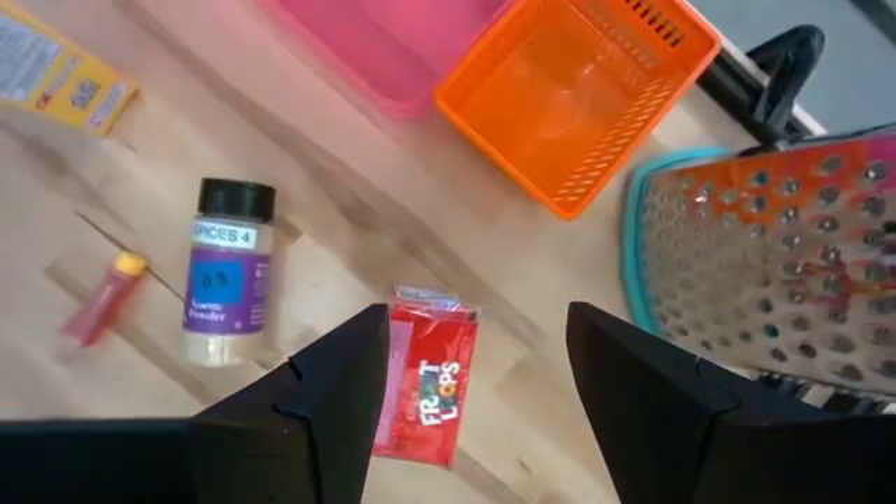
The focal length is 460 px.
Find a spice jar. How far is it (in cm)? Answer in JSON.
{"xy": [223, 273], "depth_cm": 26.3}
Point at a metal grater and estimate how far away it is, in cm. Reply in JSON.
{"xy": [784, 240], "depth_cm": 20.9}
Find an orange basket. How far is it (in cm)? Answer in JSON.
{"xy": [581, 91], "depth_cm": 32.8}
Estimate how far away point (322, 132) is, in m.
0.315
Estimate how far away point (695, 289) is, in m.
0.269
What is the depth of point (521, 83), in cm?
32.5
